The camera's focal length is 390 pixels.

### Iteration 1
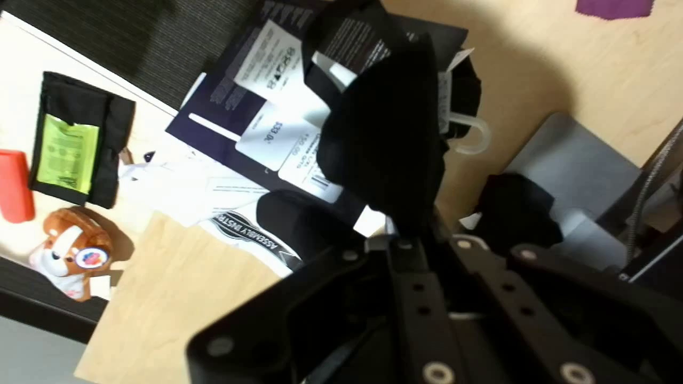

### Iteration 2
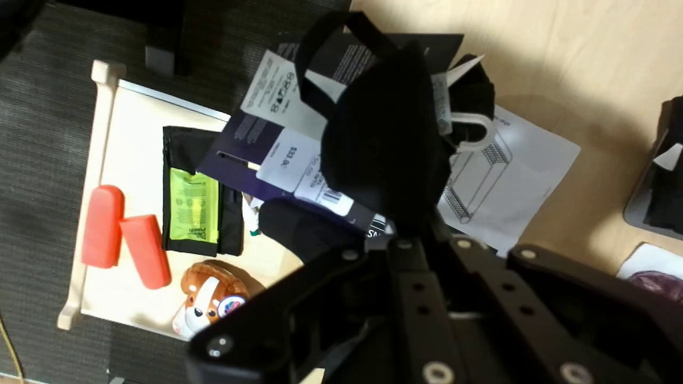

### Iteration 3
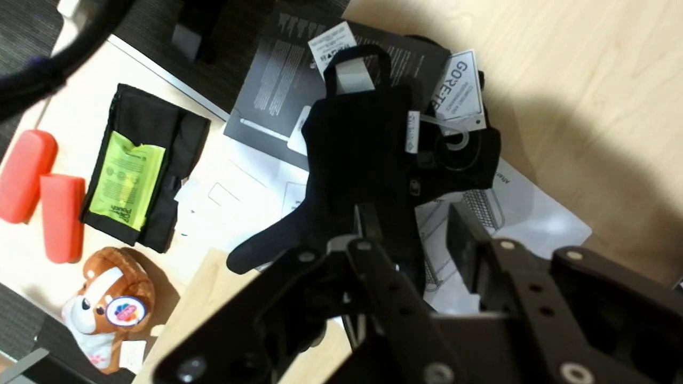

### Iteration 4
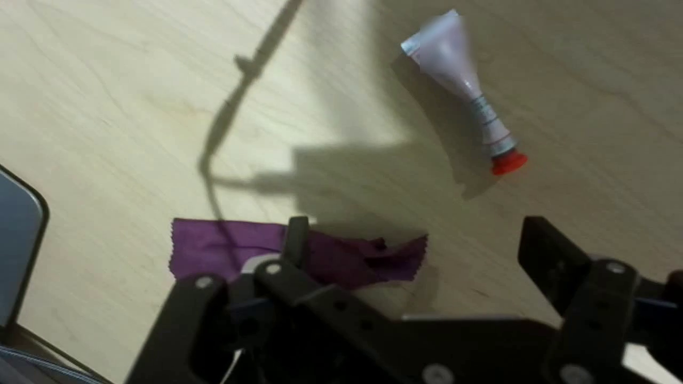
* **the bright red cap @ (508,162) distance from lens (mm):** 191
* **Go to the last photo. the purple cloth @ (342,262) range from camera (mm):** 233
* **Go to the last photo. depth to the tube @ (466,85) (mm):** 184
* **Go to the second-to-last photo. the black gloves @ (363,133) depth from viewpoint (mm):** 280
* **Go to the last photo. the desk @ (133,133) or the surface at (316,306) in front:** surface at (316,306)
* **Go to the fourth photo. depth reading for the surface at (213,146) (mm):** 246
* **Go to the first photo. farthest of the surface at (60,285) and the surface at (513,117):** surface at (60,285)
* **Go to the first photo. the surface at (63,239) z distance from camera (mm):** 517
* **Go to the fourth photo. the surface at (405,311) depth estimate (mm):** 255
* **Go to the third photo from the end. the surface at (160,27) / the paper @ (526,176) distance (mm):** 991
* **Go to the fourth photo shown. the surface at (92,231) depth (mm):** 300
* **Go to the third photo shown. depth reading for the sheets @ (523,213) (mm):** 321
